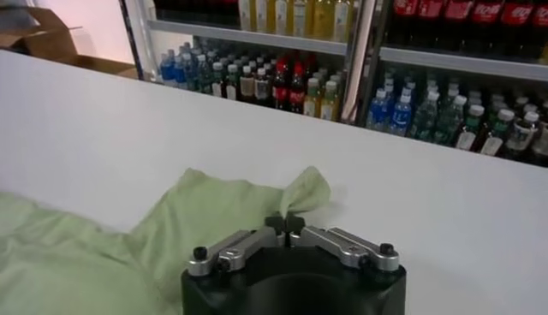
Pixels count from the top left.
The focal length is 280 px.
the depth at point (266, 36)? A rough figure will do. Point (266, 36) sits about 82 cm away.
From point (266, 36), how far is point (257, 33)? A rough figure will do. That's roughly 3 cm.
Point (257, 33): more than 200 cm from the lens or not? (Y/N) N.
